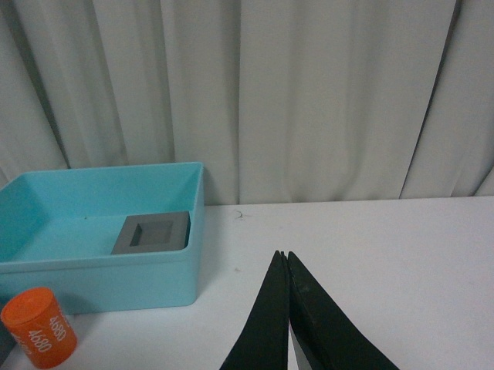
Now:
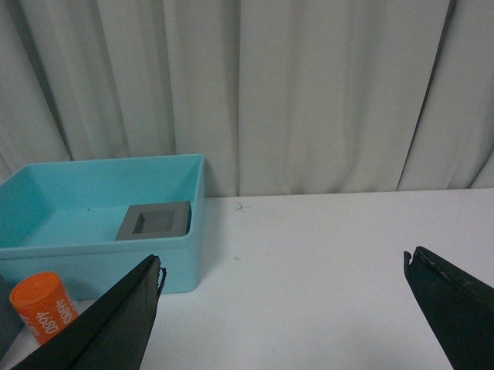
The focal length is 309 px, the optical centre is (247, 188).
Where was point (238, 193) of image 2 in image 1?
[238, 201]
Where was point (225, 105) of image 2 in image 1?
[224, 112]
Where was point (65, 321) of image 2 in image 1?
[58, 339]
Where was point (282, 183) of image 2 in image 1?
[283, 191]
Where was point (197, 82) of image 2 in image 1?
[197, 88]
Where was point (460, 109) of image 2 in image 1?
[465, 116]
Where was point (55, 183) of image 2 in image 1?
[51, 191]
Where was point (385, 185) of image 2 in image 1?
[388, 193]
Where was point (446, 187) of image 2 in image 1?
[450, 195]
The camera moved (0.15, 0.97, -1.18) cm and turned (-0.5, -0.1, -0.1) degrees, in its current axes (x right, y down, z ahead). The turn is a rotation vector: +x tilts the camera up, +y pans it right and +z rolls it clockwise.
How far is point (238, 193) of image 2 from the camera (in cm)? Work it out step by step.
Match in image 1: (238, 201)
Lens distortion: small
With the camera's turn undone = (238, 201) rotated by (0.5, 0.1, 0.1) degrees = (239, 198)
Shift in y = 198 - 193 = 5 px, too small to triangulate
Depth ≈ 62.1 cm
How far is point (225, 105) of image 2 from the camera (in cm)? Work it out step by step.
Match in image 1: (224, 112)
Lens distortion: small
With the camera's turn undone = (224, 112) rotated by (0.5, 0.1, 0.1) degrees = (225, 109)
Shift in y = 109 - 105 = 4 px, too small to triangulate
Depth ≈ 51.6 cm
